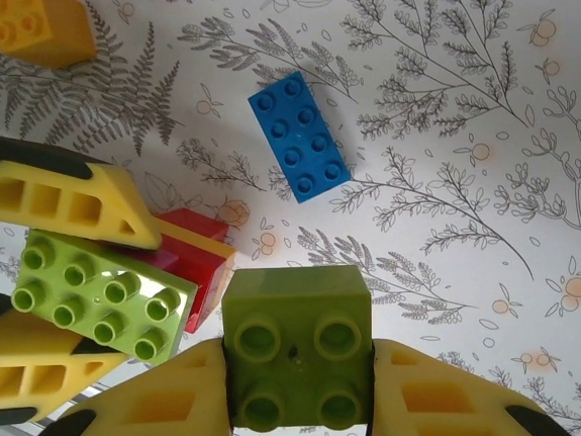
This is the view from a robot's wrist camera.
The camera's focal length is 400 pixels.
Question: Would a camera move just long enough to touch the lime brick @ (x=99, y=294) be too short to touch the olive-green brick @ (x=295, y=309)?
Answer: no

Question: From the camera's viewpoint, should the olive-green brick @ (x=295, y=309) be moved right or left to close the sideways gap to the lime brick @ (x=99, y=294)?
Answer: left

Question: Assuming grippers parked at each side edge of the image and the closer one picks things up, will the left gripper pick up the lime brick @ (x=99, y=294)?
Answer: yes

